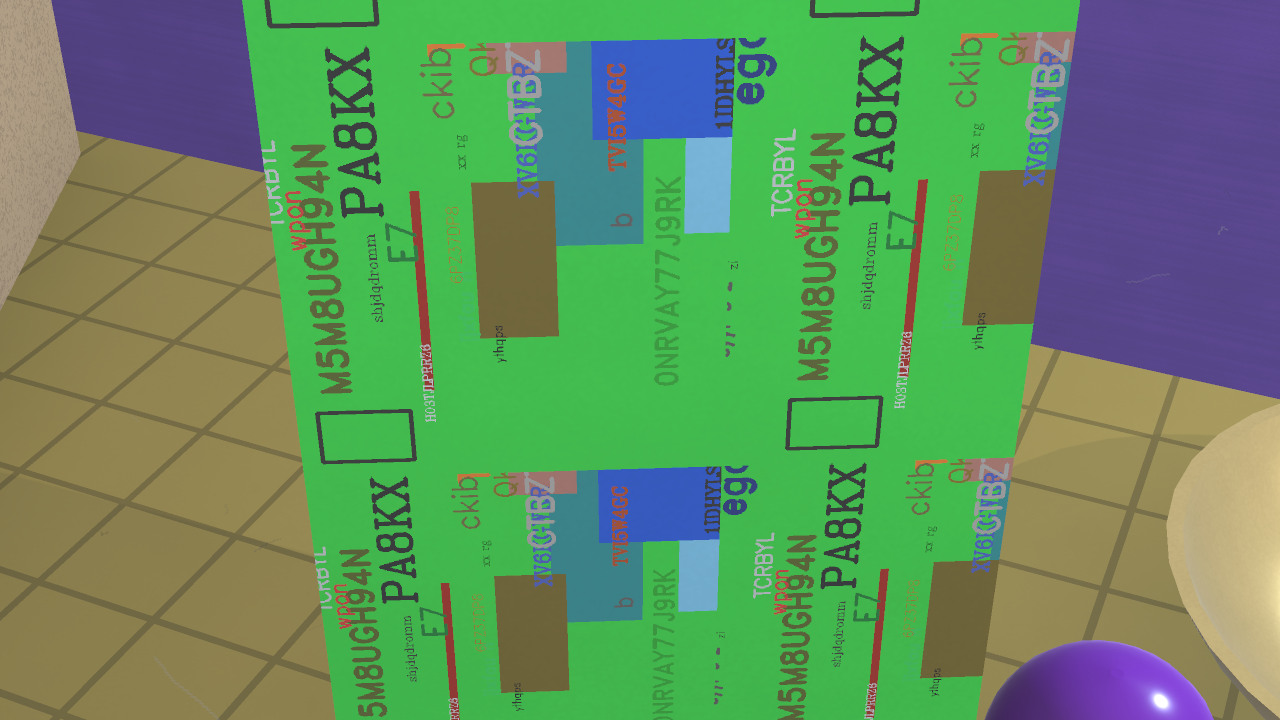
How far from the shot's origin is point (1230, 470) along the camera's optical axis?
14.12 inches

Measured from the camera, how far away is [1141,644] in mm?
352

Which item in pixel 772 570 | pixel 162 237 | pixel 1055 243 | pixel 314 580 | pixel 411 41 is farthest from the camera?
pixel 1055 243

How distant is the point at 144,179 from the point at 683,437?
32.7cm

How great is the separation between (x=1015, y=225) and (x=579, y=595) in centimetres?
7.7

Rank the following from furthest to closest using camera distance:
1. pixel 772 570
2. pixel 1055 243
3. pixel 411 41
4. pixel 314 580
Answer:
pixel 1055 243 → pixel 314 580 → pixel 772 570 → pixel 411 41

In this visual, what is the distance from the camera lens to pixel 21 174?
1.552 ft

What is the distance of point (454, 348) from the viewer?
0.721ft

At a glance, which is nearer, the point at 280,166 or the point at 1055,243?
the point at 280,166

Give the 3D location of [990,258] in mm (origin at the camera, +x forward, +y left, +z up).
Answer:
(216, -42, 12)

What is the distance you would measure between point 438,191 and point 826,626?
8.5cm

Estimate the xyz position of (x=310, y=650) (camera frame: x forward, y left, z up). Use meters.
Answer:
(0.350, 0.065, -0.057)

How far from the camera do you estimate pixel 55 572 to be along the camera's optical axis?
0.370 metres

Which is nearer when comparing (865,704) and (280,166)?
(280,166)

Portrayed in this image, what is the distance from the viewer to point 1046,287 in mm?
810

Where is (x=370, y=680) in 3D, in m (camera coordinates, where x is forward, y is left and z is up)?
(0.249, 0.038, -0.045)

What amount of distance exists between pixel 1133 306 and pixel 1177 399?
1.273 feet

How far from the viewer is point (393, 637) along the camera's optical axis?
0.245 m

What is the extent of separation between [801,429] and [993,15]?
5.9 centimetres

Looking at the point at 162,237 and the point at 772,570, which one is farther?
the point at 162,237

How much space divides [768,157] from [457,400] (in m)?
0.050

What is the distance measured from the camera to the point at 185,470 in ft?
1.309

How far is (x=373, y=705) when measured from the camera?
9.92 inches
